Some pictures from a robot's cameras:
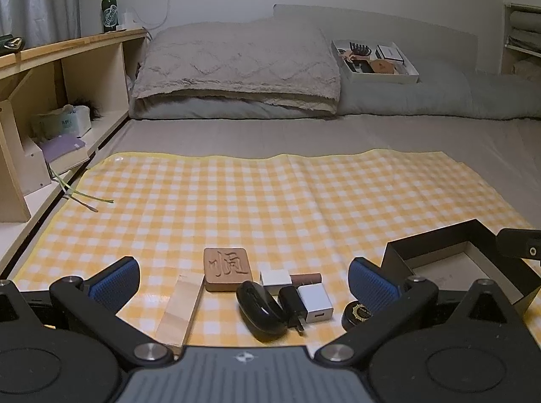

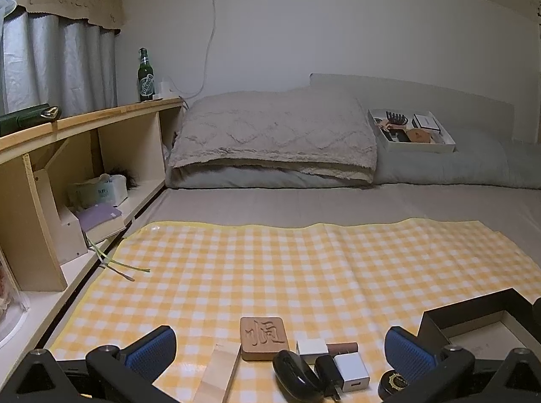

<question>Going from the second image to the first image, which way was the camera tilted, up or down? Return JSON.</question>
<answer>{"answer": "down"}</answer>
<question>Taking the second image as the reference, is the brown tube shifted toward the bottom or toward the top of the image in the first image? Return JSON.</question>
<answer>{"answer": "toward the top"}</answer>
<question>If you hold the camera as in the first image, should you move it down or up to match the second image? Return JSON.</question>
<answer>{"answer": "up"}</answer>
